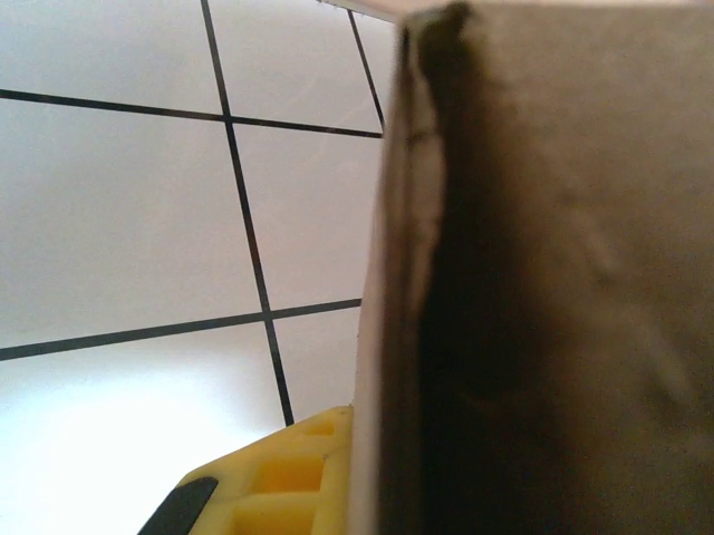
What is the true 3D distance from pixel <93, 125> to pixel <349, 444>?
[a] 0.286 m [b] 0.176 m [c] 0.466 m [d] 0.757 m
[b]
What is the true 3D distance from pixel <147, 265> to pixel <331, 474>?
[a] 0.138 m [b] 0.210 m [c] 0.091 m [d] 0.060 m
[a]
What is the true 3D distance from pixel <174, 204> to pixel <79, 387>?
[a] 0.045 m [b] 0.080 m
[b]
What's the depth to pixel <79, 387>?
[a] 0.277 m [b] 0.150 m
[b]
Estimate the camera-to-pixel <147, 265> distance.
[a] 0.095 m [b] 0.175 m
[b]
